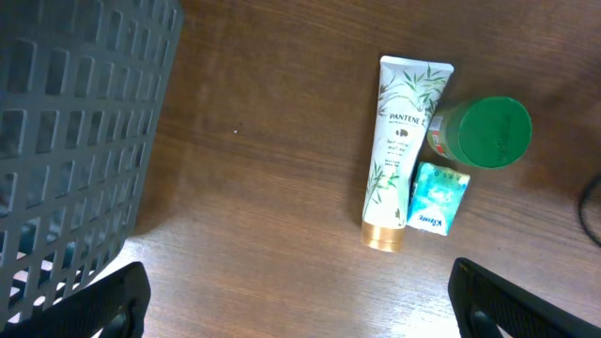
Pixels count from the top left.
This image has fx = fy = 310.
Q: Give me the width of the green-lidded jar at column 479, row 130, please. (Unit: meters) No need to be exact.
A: 0.06 m
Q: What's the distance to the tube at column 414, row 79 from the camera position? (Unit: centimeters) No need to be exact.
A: 33 cm
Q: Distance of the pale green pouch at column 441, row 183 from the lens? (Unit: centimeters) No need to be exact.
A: 34 cm
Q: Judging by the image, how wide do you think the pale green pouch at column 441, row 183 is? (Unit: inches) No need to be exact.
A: 2 in
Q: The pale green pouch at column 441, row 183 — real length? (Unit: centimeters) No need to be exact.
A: 7 cm
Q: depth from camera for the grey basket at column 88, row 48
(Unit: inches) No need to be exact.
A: 8 in
